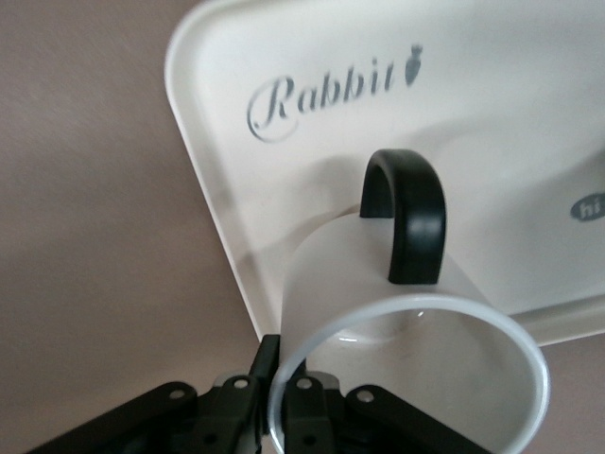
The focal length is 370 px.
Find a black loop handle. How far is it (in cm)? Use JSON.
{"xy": [402, 186], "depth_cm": 11.1}
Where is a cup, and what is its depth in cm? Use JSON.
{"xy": [417, 333], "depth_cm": 19.1}
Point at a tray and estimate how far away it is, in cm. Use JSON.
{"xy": [286, 90], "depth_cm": 16.9}
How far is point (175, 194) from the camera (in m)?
0.191
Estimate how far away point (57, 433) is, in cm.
25.6
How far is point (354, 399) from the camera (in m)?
0.110
